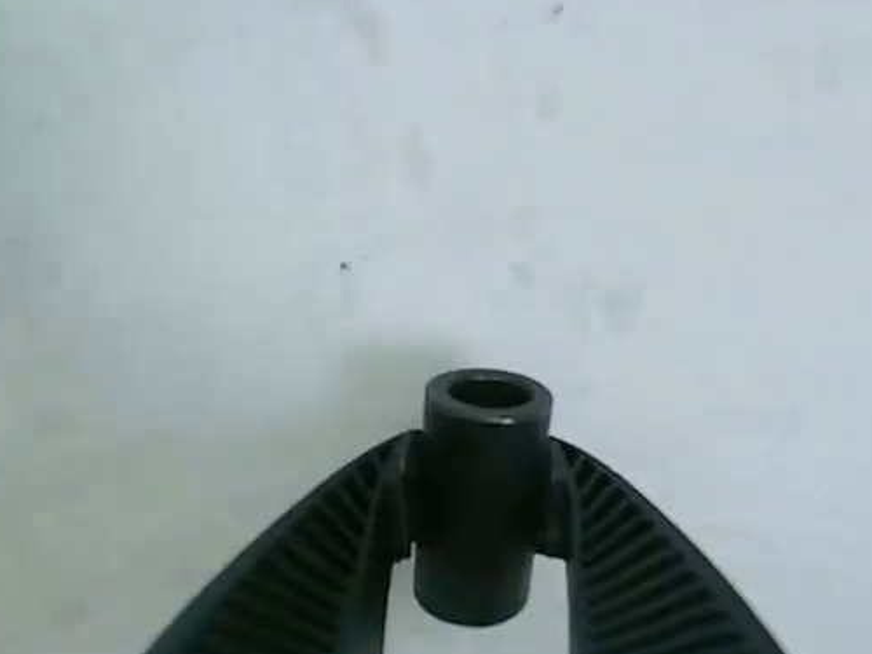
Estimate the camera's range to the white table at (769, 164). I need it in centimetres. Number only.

14.8

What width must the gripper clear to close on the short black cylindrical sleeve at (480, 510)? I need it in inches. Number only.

0.9

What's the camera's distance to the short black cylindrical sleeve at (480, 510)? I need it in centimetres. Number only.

12.3

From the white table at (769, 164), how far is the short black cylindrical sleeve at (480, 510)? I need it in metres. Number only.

0.084

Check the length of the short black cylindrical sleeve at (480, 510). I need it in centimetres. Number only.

4.2

